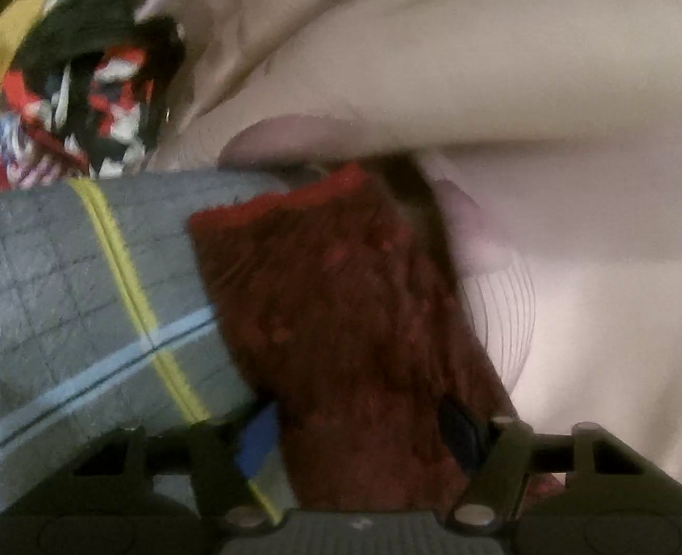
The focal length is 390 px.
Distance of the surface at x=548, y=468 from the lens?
7.8 cm.
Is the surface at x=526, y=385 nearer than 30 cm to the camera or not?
Yes.
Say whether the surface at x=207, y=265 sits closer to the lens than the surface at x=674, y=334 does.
Yes.
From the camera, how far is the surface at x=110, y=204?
12.7 cm.
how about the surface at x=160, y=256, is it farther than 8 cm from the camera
Yes.
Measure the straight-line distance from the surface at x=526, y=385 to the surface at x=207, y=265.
18.5 cm.
